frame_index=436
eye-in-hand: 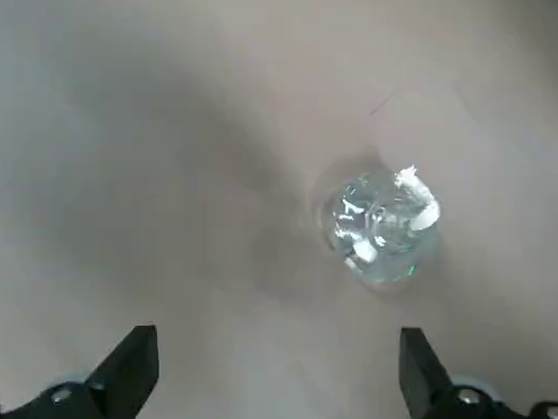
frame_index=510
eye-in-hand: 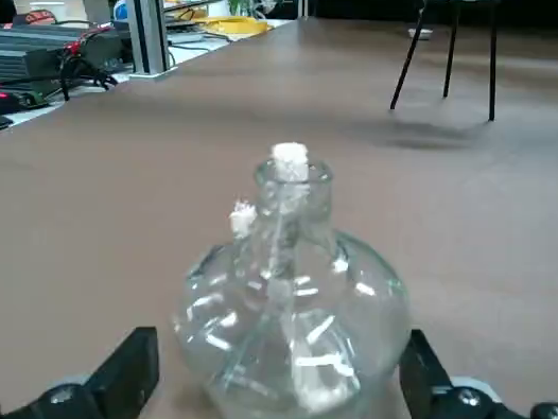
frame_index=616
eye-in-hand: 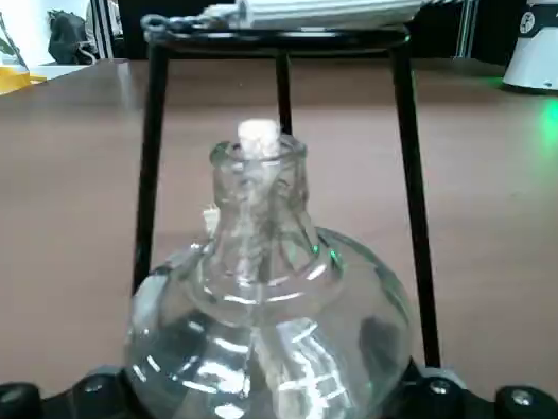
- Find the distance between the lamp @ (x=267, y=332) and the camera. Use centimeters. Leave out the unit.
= 10.4
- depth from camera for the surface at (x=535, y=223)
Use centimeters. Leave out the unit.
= 27.3
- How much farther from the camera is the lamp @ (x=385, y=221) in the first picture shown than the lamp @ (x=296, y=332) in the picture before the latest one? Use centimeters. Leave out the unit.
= 16.7
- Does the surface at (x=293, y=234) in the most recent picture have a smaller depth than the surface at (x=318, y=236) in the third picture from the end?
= Yes
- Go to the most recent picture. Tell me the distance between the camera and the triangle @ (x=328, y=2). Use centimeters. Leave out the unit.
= 9.7
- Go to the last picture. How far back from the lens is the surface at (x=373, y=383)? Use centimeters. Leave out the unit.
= 10.3
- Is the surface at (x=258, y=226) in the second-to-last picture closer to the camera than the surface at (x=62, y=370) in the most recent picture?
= Yes
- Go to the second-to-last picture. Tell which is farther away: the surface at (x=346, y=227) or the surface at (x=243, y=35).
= surface at (x=243, y=35)
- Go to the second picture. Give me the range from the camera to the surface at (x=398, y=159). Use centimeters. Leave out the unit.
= 36.1
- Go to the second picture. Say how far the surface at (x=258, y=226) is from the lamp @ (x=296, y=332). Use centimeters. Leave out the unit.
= 3.2
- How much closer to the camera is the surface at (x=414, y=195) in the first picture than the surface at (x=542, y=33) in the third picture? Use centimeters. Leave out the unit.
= 40.7
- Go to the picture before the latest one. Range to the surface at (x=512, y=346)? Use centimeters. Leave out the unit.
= 17.6
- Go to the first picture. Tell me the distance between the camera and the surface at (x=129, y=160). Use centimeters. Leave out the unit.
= 29.9
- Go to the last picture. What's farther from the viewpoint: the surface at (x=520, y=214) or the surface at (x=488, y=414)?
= surface at (x=520, y=214)
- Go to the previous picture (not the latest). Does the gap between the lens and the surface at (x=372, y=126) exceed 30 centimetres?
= Yes
